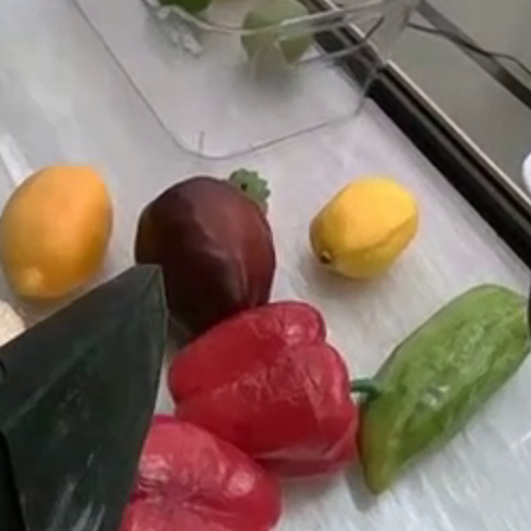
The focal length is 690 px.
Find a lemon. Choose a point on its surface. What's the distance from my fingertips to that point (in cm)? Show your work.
Where the fingertips would meet: at (352, 297), depth ≈ 10.9 cm
Lemon: at (363, 229), depth ≈ 37.4 cm
Ahead = object depth − fingertip depth = 37.4 − 10.9 = 26.5 cm
Right of the fingertips ≈ 3.2 cm
Down from the fingertips ≈ 0.8 cm
Straight-line distance = √(ahead² + right² + down²) = √(26.5² + 3.2² + 0.8²) = 26.7 cm
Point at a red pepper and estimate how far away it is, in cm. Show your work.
Position in the image: (259, 380)
Opposite edges: (239, 315), (286, 474)
Apparent size = √((286 − 239)² + (474 − 315)²) = 166 px
Physical size ≈ 6.9 cm
Distance from the camera = focal length × physical size / apparent size = 690 × 6.9 / 166 = 28.7 cm
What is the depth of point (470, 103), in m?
2.11
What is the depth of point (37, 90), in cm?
46.8
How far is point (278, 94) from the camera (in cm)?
50.3
